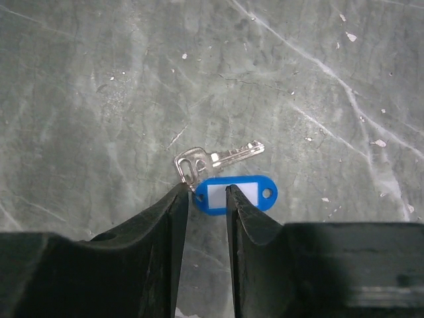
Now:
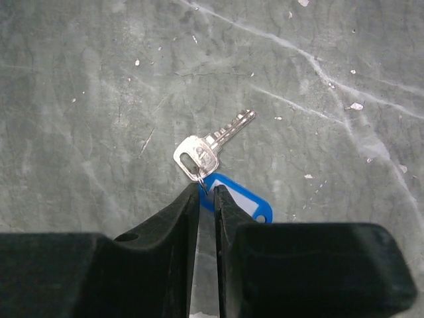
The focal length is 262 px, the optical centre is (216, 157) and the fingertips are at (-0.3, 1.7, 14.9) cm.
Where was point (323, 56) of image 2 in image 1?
[360, 91]
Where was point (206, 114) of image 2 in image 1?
[241, 120]
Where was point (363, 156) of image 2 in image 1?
[377, 190]
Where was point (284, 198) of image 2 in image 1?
[299, 216]
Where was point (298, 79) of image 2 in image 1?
[333, 106]
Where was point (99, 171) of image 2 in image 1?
[122, 155]
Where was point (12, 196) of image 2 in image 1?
[23, 163]
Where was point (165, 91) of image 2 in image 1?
[206, 89]
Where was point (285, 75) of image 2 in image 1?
[322, 100]
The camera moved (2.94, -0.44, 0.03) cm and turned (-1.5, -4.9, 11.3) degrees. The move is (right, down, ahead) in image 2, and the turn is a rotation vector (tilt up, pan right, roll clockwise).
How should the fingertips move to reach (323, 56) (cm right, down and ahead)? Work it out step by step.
Same point in image 1: (360, 91)
Lens distortion: small
Without the rotation = (360, 91) rotated by (1.5, 4.9, -11.3) degrees = (374, 49)
Disparity in x = 374 - 323 = 51 px
Pixels from centre = 374 - 216 = 158 px
Depth = (focal length * move right - pixels from centre * move ahead) / disparity = (262 * 2.94 - 158 * 0.03) / 51 = (770.28 - 4.74) / 51 = 765.54 / 51 = 15.0 cm
Right of the camera = (x - centre x) * depth / focal length = (323 - 216) * 15.0 / 262 = 6.1 cm
Down from the camera = (y - centre y) * depth / focal length = (56 - 157) * 15.0 / 262 = -5.8 cm
Offset = (right, down, depth) - fingertips = (6.1, -5.8, 15.0) - (-0.3, 1.7, 14.9) = (6.4, -7.5, 0.1) cm
Between the fingers? no
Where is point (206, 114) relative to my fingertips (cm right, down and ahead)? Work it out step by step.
Same point in image 1: (241, 120)
Lens distortion: small
Without the rotation = (241, 120) rotated by (1.5, 4.9, -11.3) degrees = (255, 106)
Disparity in x = 255 - 206 = 49 px
Pixels from centre = 255 - 216 = 39 px
Depth = (focal length * move right - pixels from centre * move ahead) / disparity = (262 * 2.94 - 39 * 0.03) / 49 = (770.28 - 1.17) / 49 = 769.11 / 49 = 15.7 cm
Right of the camera = (x - centre x) * depth / focal length = (206 - 216) * 15.7 / 262 = -0.6 cm
Down from the camera = (y - centre y) * depth / focal length = (114 - 157) * 15.7 / 262 = -2.6 cm
Offset = (right, down, depth) - fingertips = (-0.6, -2.6, 15.7) - (-0.3, 1.7, 14.9) = (-0.3, -4.3, 0.8) cm
Between the fingers? no
